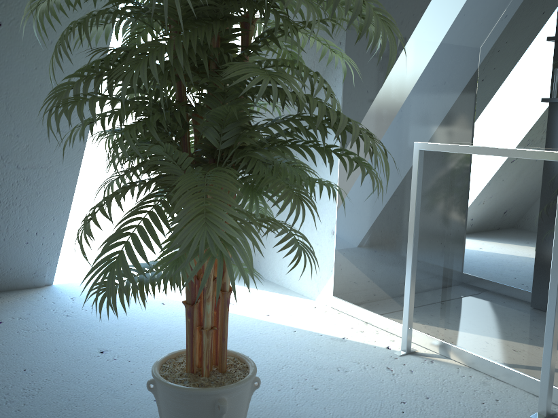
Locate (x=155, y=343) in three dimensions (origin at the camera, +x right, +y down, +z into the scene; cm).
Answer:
(-51, 55, 248)

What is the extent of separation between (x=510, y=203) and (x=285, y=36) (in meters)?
1.24

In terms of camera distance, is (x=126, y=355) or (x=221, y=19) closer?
(x=221, y=19)

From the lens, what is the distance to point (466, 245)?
236cm

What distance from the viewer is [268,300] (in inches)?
123

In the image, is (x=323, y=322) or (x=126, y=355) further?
(x=323, y=322)

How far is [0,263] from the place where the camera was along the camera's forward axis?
116 inches

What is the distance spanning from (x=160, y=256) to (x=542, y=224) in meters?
1.37

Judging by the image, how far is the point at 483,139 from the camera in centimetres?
226

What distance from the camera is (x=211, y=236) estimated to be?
1110mm

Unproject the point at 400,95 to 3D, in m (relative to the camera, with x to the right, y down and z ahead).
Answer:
(0.52, -0.49, 2.58)

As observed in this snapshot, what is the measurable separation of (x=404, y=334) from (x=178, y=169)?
1415 mm

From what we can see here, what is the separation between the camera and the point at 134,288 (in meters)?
1.46

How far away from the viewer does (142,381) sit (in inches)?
83.7

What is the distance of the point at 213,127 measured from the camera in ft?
4.73

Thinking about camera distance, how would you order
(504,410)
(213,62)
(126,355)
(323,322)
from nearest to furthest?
(213,62) < (504,410) < (126,355) < (323,322)

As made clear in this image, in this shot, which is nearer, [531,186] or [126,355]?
[531,186]

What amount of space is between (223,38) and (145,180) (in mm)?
426

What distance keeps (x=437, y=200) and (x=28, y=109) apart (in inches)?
66.4

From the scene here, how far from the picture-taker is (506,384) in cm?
224

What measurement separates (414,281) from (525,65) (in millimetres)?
916

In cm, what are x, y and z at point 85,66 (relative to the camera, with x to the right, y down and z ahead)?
(-45, -33, 138)

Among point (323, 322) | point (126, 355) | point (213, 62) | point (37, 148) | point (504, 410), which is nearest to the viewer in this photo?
point (213, 62)
